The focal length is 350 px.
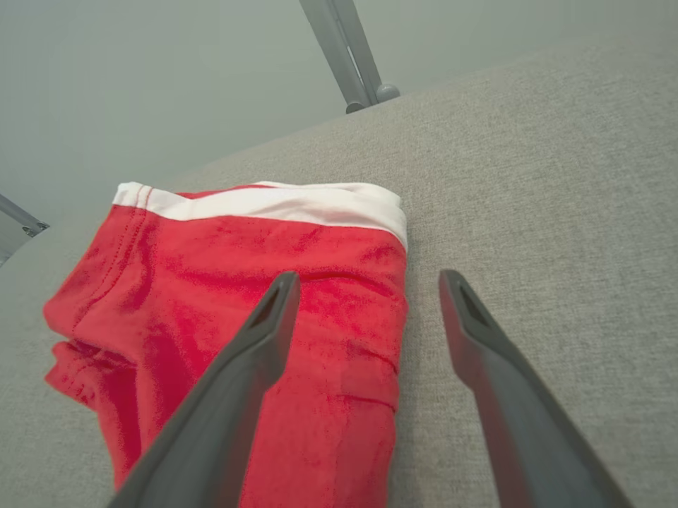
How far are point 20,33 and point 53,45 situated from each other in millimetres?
44

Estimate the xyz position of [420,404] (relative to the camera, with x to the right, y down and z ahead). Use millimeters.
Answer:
(32, 60, 136)

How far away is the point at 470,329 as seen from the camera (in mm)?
83

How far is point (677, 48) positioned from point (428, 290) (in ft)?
0.711

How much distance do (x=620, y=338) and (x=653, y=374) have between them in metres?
0.015

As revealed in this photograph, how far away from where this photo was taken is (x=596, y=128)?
0.178 metres

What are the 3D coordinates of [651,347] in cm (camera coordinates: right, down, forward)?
(11.0, 3.3, 11.5)

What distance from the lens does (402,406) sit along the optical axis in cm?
13.8

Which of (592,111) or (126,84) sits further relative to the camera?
(126,84)

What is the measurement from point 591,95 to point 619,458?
0.192m

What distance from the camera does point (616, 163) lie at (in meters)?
0.161

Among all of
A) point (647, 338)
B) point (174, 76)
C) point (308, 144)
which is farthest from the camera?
point (174, 76)

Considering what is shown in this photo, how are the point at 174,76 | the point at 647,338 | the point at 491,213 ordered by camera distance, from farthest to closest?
the point at 174,76, the point at 491,213, the point at 647,338

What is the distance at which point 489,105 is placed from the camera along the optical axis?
0.223 meters

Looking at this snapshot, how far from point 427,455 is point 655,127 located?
193mm

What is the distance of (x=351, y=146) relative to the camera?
0.260 m

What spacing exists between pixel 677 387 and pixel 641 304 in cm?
3.1

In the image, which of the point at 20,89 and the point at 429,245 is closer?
the point at 429,245

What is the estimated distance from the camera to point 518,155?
18.8 centimetres

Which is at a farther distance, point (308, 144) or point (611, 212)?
point (308, 144)

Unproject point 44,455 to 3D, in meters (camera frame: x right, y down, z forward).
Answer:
(-0.181, 0.124, 0.212)

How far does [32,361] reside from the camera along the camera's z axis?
280mm

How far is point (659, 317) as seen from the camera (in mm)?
119
